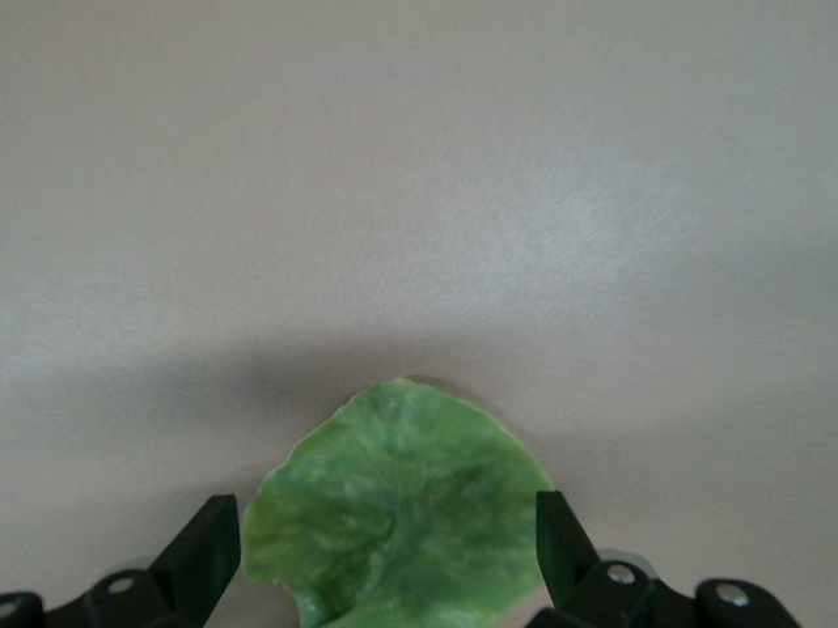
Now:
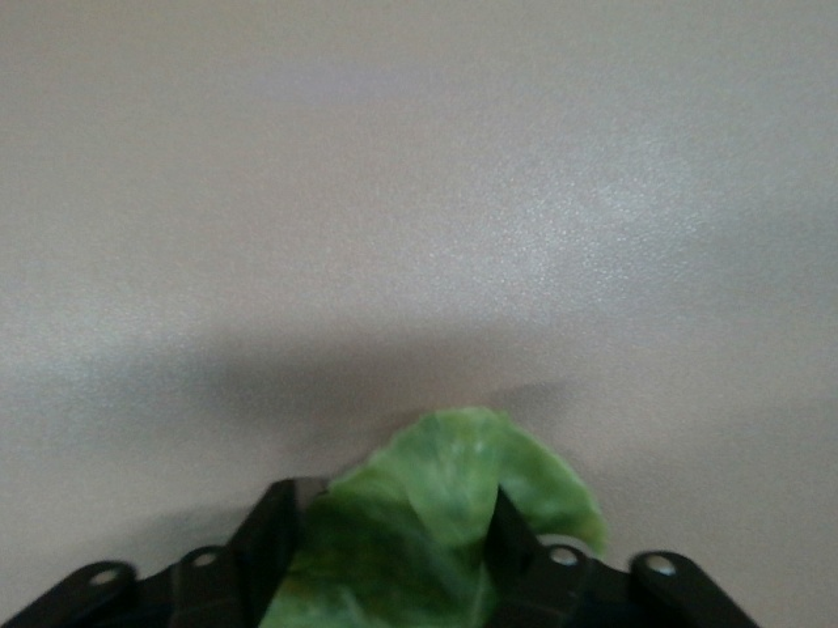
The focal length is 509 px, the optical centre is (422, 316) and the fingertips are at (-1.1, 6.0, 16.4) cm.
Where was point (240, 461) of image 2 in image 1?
[262, 438]
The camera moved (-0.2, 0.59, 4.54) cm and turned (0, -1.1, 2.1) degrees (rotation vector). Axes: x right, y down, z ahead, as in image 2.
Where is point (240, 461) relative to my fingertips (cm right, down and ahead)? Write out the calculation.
In image 1: (262, 438)
Lens distortion: small
Corrected for the turn = (262, 438) rotated by (0, 1.1, -2.1) degrees = (277, 443)
Disparity in x = 277 - 240 = 37 px
Pixels from centre = 277 - 422 = -145 px
Depth = (focal length * move right - pixels from centre * move ahead) / disparity = (509 * (-0.2) - (-145) * 4.54) / 37 = (-101.8 - (-658.3)) / 37 = 556.5 / 37 = 15.0 cm
Right of the camera = (x - centre x) * depth / focal length = (240 - 422) * 15.0 / 509 = -5.4 cm
Down from the camera = (y - centre y) * depth / focal length = (461 - 316) * 15.0 / 509 = 4.3 cm
Offset = (right, down, depth) - fingertips = (-5.4, 4.3, 15.0) - (-1.1, 6.0, 16.4) = (-4.3, -1.7, -1.4) cm
Is that point where the fingertips would close? no
